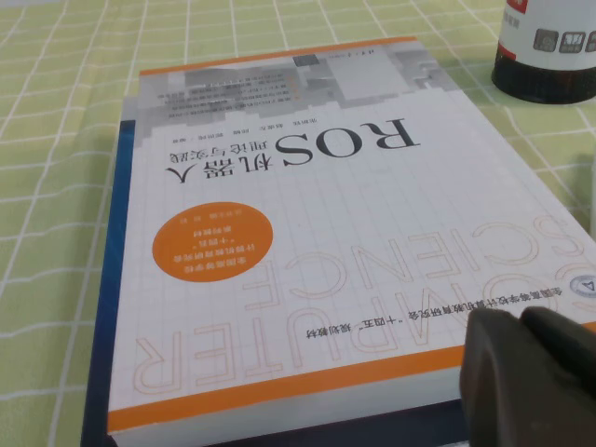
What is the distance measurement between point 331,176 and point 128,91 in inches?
11.39

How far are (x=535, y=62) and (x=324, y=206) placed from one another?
252 millimetres

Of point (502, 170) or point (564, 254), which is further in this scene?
point (502, 170)

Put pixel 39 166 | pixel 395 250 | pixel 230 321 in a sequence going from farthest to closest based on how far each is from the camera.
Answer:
1. pixel 39 166
2. pixel 395 250
3. pixel 230 321

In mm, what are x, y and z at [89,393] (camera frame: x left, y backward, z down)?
(73, -204, 59)

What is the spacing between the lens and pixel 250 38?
0.561 metres

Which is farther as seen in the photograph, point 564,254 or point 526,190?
point 526,190

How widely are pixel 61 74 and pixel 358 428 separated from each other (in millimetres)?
463

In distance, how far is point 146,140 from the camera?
30.7 centimetres

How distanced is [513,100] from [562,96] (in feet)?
0.109

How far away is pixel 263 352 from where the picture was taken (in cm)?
19.3

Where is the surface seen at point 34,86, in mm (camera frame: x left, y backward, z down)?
(231, -511, -130)

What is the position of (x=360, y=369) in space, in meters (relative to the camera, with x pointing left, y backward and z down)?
(-0.023, -0.186, 0.046)

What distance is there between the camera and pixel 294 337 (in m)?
0.197

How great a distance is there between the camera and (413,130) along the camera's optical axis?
0.294 meters

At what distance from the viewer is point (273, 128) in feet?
1.000

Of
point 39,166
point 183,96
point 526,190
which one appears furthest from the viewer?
point 39,166

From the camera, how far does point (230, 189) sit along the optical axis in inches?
10.46

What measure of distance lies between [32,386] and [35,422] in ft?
0.066

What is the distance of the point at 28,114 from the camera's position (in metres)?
0.470

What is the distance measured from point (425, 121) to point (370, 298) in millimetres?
131

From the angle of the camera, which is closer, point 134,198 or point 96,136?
point 134,198

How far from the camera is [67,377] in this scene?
26.6cm
